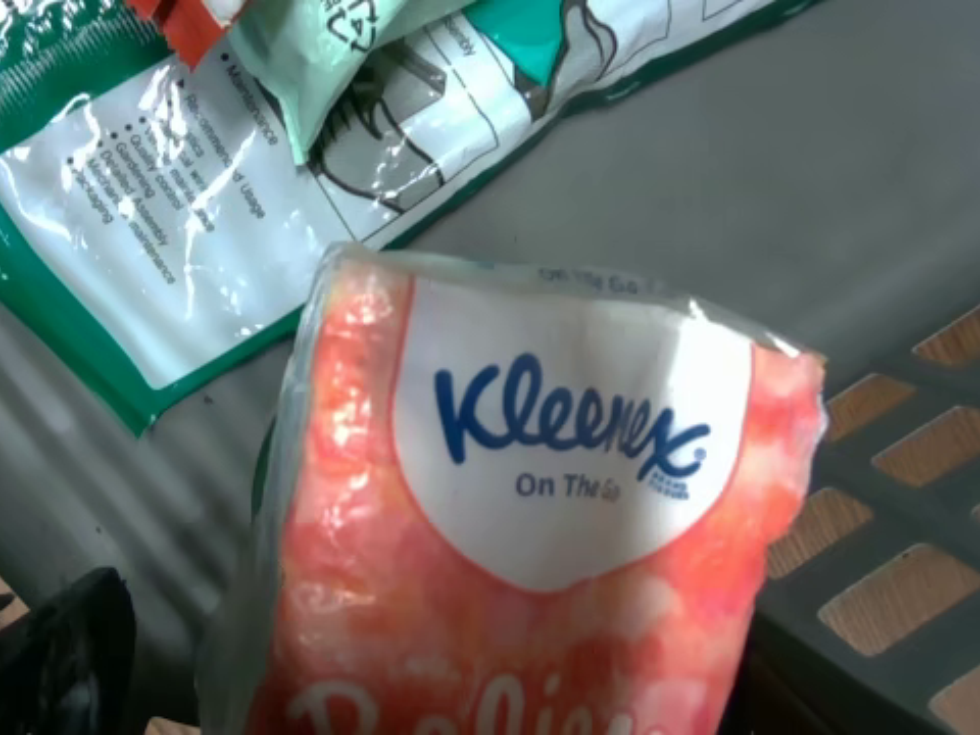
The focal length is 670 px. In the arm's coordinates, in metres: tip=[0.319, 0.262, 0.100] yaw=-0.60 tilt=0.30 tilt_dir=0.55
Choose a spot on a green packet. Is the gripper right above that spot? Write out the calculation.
Green packet: pixel (84, 162)
Spot straight below the gripper: (357, 442)
Gap right in the image ≈ -0.059 m
Gap up in the image ≈ 0.066 m
Image right, in the arm's axes = (cos(yaw), sin(yaw)) = (cos(-0.60), sin(-0.60)) = (0.825, -0.565)
Image up, in the arm's axes = (-sin(yaw), cos(yaw)) = (0.565, 0.825)
Move = gap right × image right + gap up × image up = -0.059 × (0.825, -0.565) + 0.066 × (0.565, 0.825) = (-0.011, 0.088) m
New position = tip + move = (0.319, 0.262) + (-0.011, 0.088) = (0.308, 0.350) m
Distance to move = √((-0.011)² + 0.088²) = 0.089 m
Lined up (within 0.02 m)? 0.089 ≥ 0.02, so no
